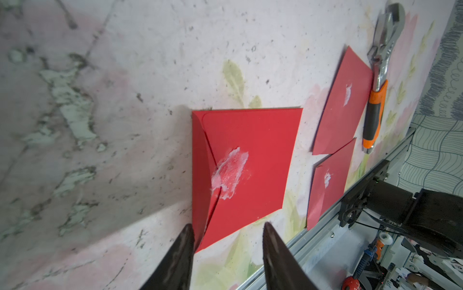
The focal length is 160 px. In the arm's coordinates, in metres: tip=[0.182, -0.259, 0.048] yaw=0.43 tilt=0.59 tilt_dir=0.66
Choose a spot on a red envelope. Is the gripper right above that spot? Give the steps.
Red envelope: pixel (243, 141)
Where the gripper would land: (209, 206)
Gap right in the picture ≈ 0.036 m
Gap up in the picture ≈ 0.036 m
Picture right, in the arm's axes = (cos(yaw), sin(yaw)) = (cos(0.43), sin(0.43)) = (0.909, 0.417)
Picture up, in the arm's axes = (-sin(yaw), cos(yaw)) = (-0.417, 0.909)
Move = gap right · picture right + gap up · picture up = 0.036 · (0.909, 0.417) + 0.036 · (-0.417, 0.909) = (0.018, 0.048) m
Goal = tip + move = (0.182, -0.259) + (0.018, 0.048) = (0.200, -0.211) m
Distance to move = √(0.018² + 0.048²) = 0.051 m
Lined up (within 0.02 m)? 0.051 ≥ 0.02, so no
